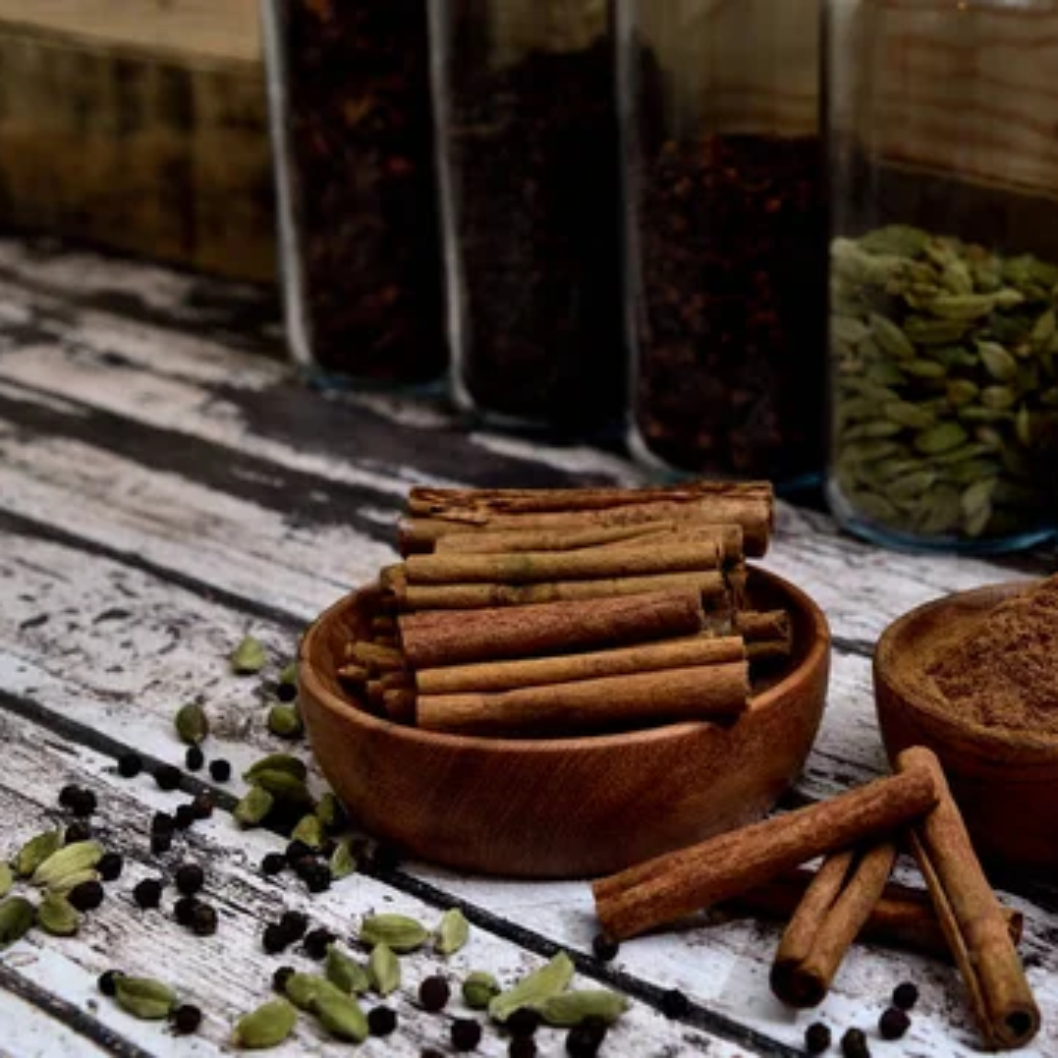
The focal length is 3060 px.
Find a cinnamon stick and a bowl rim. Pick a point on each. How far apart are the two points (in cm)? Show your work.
Cinnamon stick: pixel (755, 853), depth ≈ 65.1 cm
Bowl rim: pixel (579, 741), depth ≈ 65.3 cm
Gap across the image ≈ 4.5 cm
Depth gap = 65.3 - 65.1 = 0.2 cm
Total distance = sqrt(gap across the image^2 + depth gap^2) = sqrt(4.5^2 + 0.2^2) = 4.5 cm
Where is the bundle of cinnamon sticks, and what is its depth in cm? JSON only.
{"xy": [570, 608], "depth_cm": 68.8}
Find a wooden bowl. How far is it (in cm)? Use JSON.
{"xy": [573, 770], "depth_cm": 65.2}
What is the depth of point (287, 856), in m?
0.68
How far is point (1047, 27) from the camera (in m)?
0.85
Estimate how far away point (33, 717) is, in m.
0.76
